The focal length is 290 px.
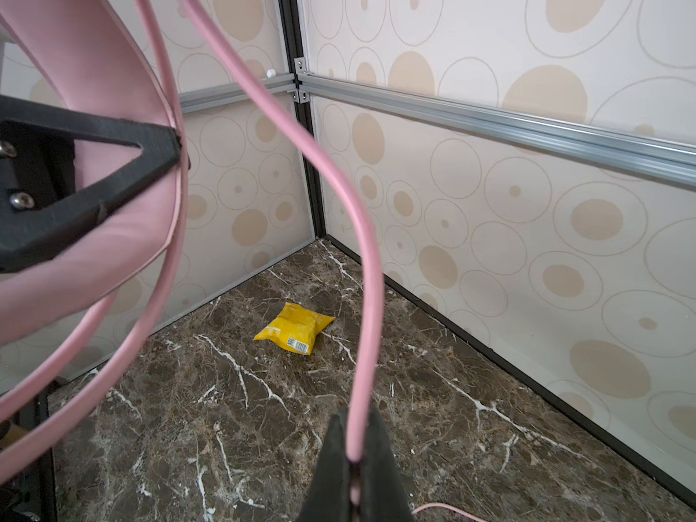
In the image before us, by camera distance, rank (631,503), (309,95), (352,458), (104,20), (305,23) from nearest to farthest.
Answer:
(352,458) < (104,20) < (631,503) < (305,23) < (309,95)

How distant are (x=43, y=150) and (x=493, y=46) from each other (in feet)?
1.58

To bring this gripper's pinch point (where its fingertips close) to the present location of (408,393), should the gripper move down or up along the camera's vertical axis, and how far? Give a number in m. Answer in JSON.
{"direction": "down", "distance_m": 0.189}

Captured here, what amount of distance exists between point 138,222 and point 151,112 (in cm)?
5.3

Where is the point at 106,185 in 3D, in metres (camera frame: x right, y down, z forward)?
(-0.110, -0.032, 0.136)

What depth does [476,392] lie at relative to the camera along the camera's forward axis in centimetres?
55.3

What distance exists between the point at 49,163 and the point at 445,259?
0.62 metres

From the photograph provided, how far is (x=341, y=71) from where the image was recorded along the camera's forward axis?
2.051ft

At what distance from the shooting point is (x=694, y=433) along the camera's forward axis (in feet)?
1.35

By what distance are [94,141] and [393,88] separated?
0.52m

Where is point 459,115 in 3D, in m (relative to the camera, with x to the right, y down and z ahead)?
(0.174, -0.211, 0.447)

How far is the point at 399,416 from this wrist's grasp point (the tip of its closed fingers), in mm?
496

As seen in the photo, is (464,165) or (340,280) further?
(340,280)

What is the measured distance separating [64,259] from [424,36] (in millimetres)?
530

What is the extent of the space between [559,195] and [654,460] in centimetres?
44.1

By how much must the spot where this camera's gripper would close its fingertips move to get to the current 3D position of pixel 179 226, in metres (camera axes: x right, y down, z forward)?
(-0.085, -0.065, 0.052)

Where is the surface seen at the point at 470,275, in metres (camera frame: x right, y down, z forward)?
(0.258, 0.028, 0.607)

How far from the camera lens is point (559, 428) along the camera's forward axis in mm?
498

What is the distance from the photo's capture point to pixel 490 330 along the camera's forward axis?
2.067 feet

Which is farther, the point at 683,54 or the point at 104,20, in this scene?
the point at 683,54

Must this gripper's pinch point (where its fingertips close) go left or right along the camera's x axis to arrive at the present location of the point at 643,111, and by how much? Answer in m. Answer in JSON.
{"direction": "right", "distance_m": 0.323}

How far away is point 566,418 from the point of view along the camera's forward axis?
509 millimetres

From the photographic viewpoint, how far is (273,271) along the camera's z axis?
837mm

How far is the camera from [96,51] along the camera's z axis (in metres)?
0.12

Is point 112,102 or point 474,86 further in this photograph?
point 474,86

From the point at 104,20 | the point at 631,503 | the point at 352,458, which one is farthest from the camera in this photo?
the point at 631,503

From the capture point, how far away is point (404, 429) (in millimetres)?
515
